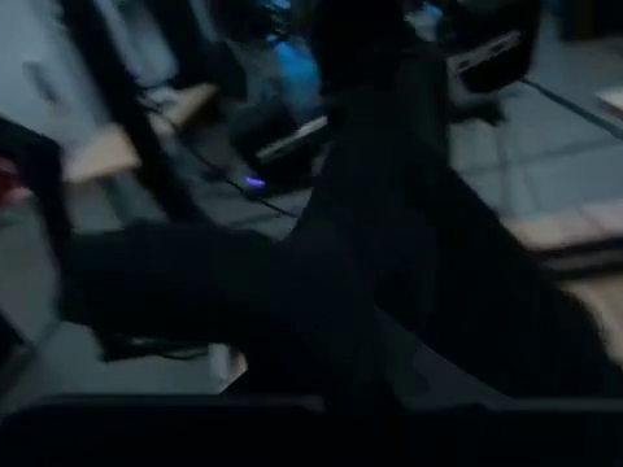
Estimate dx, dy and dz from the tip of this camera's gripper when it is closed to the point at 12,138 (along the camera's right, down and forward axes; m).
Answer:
(-0.404, -0.146, 0.431)

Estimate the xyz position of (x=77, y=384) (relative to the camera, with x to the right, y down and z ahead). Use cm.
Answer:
(-112.5, 72.6, 195.7)

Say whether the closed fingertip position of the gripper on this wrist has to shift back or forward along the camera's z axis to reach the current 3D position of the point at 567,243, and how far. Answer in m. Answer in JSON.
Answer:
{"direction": "forward", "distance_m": 0.571}

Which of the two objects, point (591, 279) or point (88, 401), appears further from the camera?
point (591, 279)

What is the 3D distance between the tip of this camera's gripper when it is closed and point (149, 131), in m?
0.56

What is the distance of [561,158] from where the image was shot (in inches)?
88.74

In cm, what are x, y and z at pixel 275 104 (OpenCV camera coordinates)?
(-2.1, -7.7, 25.0)

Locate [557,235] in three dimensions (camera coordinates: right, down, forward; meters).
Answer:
(0.409, 0.003, 0.717)

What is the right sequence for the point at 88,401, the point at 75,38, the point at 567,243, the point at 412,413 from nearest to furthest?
the point at 88,401 → the point at 412,413 → the point at 75,38 → the point at 567,243

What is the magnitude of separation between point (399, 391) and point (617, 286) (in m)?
0.68

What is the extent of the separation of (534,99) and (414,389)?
342.2 cm

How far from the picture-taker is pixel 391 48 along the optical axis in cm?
24.3

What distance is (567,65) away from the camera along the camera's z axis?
10.839ft

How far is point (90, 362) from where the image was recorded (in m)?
2.07

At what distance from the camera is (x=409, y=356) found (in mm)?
70

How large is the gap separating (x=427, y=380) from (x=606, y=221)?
0.80 m

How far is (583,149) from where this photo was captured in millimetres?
2276

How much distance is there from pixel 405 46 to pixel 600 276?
1.819ft

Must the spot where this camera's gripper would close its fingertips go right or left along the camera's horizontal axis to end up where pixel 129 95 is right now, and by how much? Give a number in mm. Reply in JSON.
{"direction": "left", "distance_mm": 255}

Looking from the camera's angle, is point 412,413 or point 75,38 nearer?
point 412,413

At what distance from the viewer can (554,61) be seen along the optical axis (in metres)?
3.49

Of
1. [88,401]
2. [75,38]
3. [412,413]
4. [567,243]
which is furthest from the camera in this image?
[567,243]

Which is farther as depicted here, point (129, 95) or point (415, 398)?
point (129, 95)

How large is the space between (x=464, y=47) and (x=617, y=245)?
558 mm

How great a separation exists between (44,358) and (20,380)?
5.94 inches

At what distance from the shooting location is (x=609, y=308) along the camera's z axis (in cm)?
57.7

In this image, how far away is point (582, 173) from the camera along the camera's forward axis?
6.893 feet
